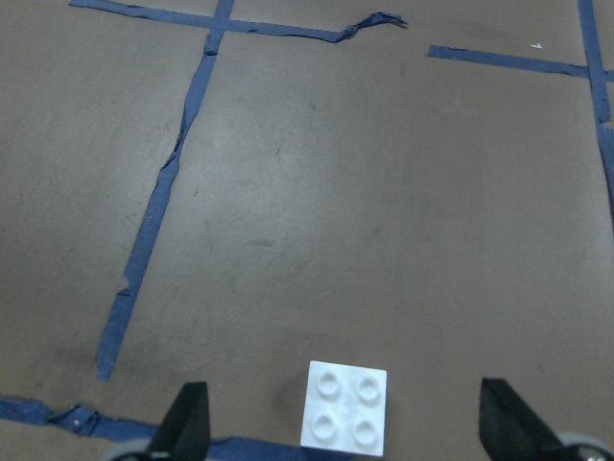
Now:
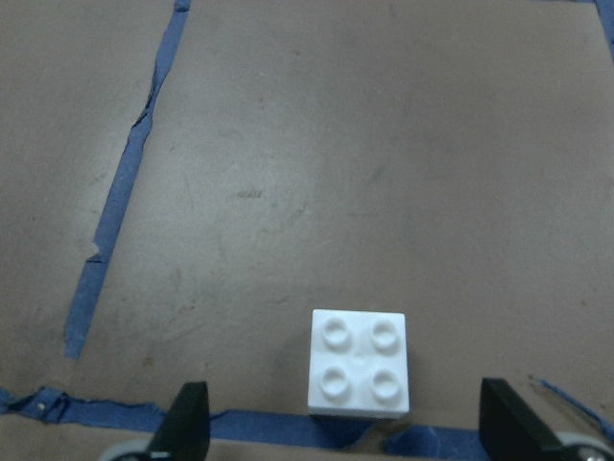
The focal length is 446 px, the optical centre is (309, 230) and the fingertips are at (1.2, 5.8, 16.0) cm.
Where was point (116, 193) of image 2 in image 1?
[145, 232]
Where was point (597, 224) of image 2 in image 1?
[562, 294]
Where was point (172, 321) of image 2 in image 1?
[189, 354]
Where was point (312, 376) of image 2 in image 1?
[305, 419]
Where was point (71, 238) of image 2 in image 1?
[104, 271]
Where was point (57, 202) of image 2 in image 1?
[92, 236]
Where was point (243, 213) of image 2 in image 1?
[255, 260]
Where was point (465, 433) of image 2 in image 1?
out of view
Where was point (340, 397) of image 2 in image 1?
[327, 440]
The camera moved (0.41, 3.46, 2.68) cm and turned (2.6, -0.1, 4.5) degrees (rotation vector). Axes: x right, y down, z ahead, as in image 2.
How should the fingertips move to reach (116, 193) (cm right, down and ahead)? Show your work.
In image 1: (145, 232)
Lens distortion: small
With the camera's turn undone = (145, 232) rotated by (-2.6, 0.1, -4.5) degrees = (147, 265)
Disparity in y = 265 - 193 = 72 px
Pixels from centre = 265 - 230 = 35 px
Depth = (focal length * move down - pixels from centre * move ahead) / disparity = (446 * 3.46 - 35 * 2.68) / 72 = (1543.16 - 93.8) / 72 = 1449.36 / 72 = 20.1 cm
Right of the camera = (x - centre x) * depth / focal length = (116 - 309) * 20.1 / 446 = -8.7 cm
Down from the camera = (y - centre y) * depth / focal length = (193 - 230) * 20.1 / 446 = -1.7 cm
Offset = (right, down, depth) - fingertips = (-8.7, -1.7, 20.1) - (1.2, 5.8, 16.0) = (-9.9, -7.5, 4.1) cm
If I closed now, would that point be between the fingertips? no
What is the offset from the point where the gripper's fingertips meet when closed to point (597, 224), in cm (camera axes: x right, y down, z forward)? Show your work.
In image 1: (562, 294)
Lens distortion: small
With the camera's turn undone = (562, 294) rotated by (-2.6, 0.1, -4.5) degrees = (570, 295)
Disparity in y = 295 - 224 = 71 px
Pixels from centre = 295 - 230 = 65 px
Depth = (focal length * move down - pixels from centre * move ahead) / disparity = (446 * 3.46 - 65 * 2.68) / 71 = (1543.16 - 174.2) / 71 = 1368.96 / 71 = 19.3 cm
Right of the camera = (x - centre x) * depth / focal length = (597 - 309) * 19.3 / 446 = 12.5 cm
Down from the camera = (y - centre y) * depth / focal length = (224 - 230) * 19.3 / 446 = -0.3 cm
Offset = (right, down, depth) - fingertips = (12.5, -0.3, 19.3) - (1.2, 5.8, 16.0) = (11.3, -6.1, 3.3) cm
If I closed now, would that point be between the fingertips? no
